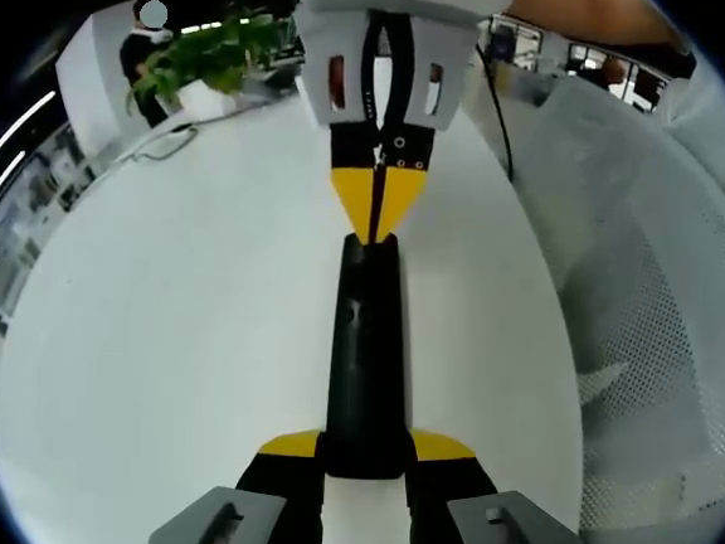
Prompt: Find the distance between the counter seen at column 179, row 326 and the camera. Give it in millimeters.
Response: 163

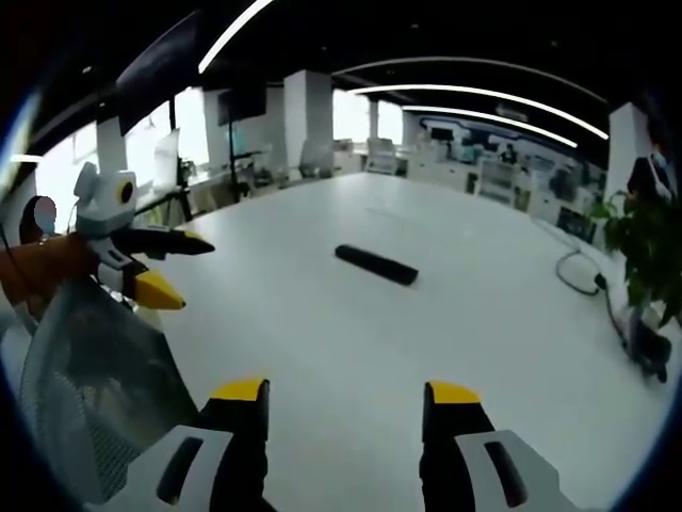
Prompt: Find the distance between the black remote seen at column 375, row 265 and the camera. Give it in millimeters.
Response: 367

